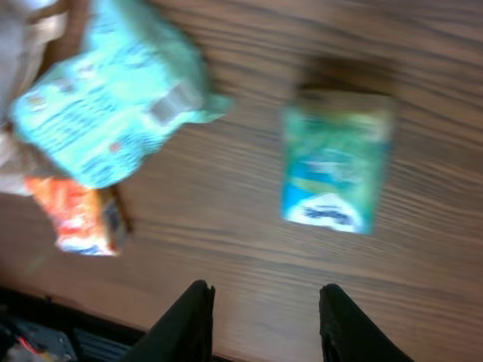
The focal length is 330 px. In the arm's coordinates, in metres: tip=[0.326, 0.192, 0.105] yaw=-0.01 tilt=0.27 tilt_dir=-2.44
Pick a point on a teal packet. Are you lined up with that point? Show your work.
Teal packet: at (339, 122)
Where the gripper would land: (310, 159)
Offset right in the image ≈ 0.012 m
Offset up in the image ≈ 0.020 m
Image right, in the arm's axes = (cos(yaw), sin(yaw)) = (cos(-0.01), sin(-0.01)) = (1.000, -0.010)
Image up, in the arm's axes = (-sin(yaw), cos(yaw)) = (0.010, 1.000)
Move = offset right · image right + offset up · image up = 0.012 · (1.000, -0.010) + 0.020 · (0.010, 1.000) = (0.012, 0.020) m
New position = tip + move = (0.326, 0.192) + (0.012, 0.020) = (0.338, 0.212) m
Distance to move = √(0.012² + 0.020²) = 0.023 m
Lined up (within 0.02 m)? 0.023 ≥ 0.02, so no
